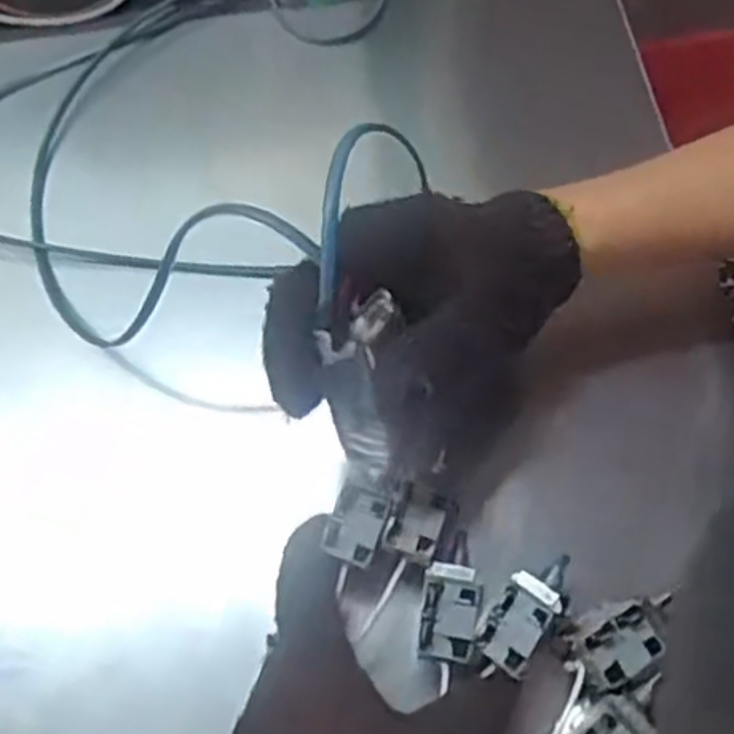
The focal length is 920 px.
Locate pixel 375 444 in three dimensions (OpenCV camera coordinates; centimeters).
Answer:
(0.4, 2.8, 36.0)

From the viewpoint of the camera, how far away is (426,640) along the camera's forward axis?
39.7cm

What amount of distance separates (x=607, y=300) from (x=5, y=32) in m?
0.414

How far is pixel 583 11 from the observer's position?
0.626 meters

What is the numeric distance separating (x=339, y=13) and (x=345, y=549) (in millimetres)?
353

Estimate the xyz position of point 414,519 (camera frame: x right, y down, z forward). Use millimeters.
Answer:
(21, 64, 409)

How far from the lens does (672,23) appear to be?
1.524m

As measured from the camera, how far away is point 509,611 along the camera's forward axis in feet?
1.303

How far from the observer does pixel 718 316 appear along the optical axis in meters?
0.507

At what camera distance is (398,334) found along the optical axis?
332 mm

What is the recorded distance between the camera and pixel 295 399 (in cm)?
34.5

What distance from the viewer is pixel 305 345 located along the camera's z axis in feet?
1.111

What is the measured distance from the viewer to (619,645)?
0.390 m

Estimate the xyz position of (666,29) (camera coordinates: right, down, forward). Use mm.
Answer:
(524, -589, 1529)
